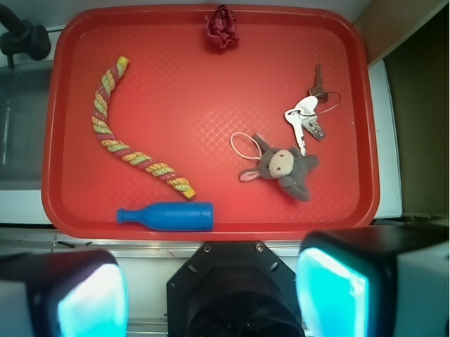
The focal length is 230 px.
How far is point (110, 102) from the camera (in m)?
0.289
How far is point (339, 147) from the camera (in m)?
0.291
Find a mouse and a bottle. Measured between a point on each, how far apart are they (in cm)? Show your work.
Mouse: pixel (281, 167), depth ~ 25.8 cm
Bottle: pixel (169, 215), depth ~ 25.4 cm
Gap across the image ~ 13.5 cm
Depth gap = 25.8 - 25.4 = 0.4 cm
Distance = sqrt(gap across the image**2 + depth gap**2) = sqrt(13.5**2 + 0.4**2) = 13.5 cm
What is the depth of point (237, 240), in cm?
26.9
